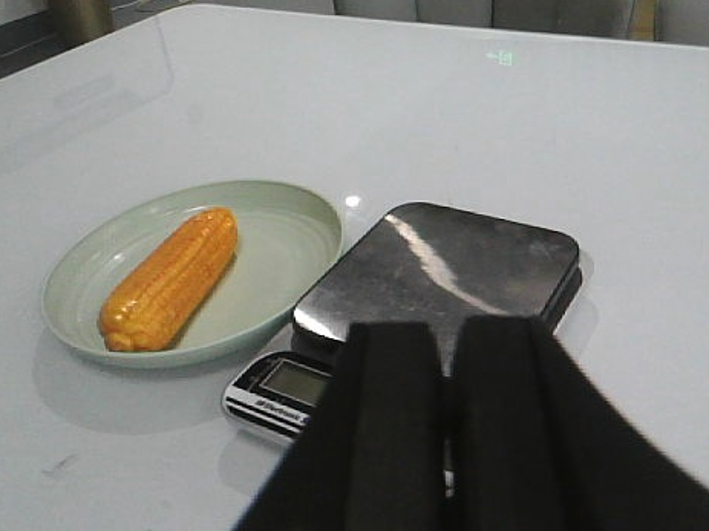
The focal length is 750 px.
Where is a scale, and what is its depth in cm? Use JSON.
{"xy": [438, 265], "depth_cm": 45.8}
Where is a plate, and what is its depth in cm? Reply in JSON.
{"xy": [288, 225], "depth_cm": 56.9}
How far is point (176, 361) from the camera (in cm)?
42.8
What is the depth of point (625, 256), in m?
0.513
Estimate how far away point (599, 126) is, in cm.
69.1
